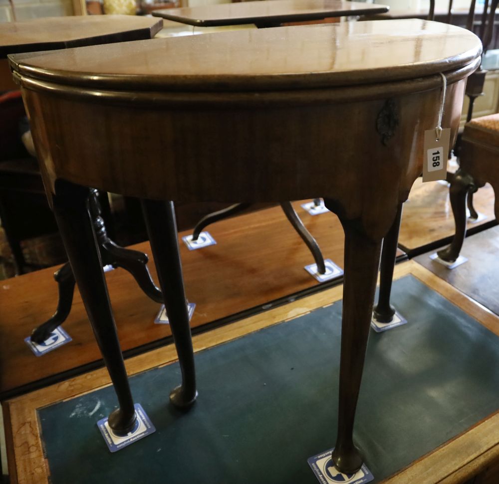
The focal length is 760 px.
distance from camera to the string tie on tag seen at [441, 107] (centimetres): 125.7
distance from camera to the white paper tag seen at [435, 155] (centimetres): 128.1
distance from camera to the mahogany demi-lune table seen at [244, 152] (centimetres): 116.5
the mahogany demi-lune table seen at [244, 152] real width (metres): 0.716
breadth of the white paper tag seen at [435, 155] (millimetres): 41
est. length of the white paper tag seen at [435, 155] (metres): 0.088
